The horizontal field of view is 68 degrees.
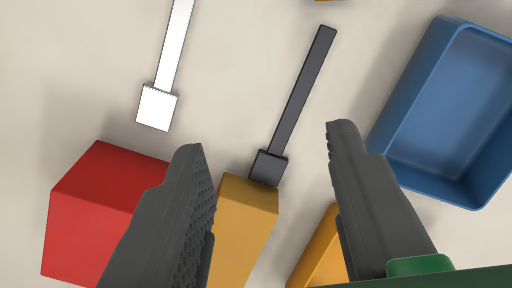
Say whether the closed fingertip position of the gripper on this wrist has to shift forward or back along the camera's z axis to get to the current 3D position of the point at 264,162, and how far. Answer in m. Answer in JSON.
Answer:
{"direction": "forward", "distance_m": 0.221}

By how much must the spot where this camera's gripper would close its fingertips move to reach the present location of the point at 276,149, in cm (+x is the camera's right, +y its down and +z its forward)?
(1.5, -0.2, 22.0)

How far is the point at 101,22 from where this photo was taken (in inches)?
12.89

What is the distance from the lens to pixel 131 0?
31.8 centimetres

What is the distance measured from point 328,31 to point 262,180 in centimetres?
15.6

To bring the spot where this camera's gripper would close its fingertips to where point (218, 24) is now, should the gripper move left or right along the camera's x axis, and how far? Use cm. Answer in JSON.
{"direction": "left", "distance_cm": 3.7}

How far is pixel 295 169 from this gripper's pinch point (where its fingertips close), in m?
0.237

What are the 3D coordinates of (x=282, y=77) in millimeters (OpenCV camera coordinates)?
(24, -60, 343)

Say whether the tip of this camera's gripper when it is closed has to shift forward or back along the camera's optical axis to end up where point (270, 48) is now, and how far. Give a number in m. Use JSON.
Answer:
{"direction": "forward", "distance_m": 0.179}

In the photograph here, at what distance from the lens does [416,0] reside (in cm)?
30.9

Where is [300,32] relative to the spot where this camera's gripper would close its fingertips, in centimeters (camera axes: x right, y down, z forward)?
(3.3, -10.2, 17.1)

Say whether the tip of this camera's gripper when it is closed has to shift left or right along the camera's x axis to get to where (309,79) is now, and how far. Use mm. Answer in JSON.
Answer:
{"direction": "right", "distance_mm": 42}

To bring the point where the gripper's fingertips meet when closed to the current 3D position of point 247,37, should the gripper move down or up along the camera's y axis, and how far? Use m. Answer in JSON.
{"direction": "up", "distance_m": 0.099}

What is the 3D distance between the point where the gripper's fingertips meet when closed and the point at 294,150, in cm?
22.6

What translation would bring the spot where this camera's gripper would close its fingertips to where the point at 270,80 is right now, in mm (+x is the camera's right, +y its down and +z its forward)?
(8, -65, 192)

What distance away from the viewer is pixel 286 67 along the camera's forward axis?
1.112 ft

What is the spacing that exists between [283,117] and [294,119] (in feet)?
0.034

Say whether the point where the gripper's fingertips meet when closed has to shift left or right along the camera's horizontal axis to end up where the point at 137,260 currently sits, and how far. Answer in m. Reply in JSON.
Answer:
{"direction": "left", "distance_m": 0.034}

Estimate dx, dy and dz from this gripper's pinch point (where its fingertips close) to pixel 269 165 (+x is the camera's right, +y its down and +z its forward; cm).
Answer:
(0.8, 1.4, 22.2)
